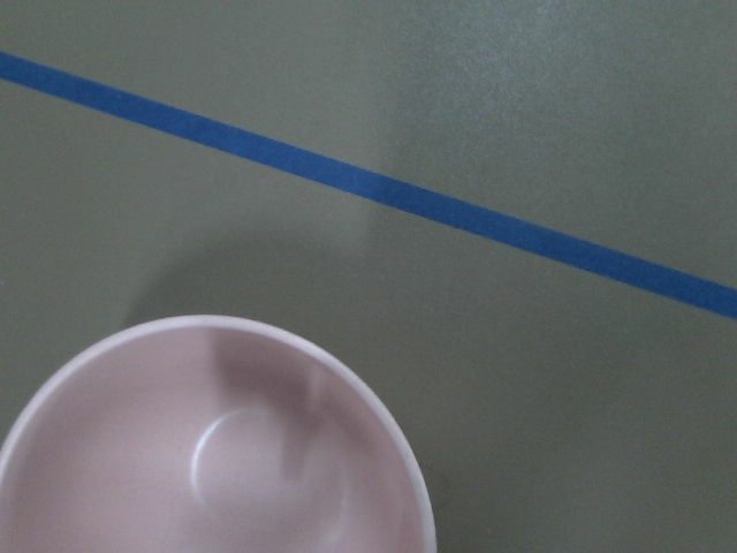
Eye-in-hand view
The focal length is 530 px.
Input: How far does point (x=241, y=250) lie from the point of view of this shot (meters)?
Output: 0.202
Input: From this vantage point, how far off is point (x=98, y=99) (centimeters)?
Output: 20.8
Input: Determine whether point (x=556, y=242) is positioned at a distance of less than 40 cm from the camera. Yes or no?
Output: Yes
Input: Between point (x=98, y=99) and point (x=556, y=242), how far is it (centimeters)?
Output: 18.4
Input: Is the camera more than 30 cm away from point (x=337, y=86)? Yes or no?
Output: No
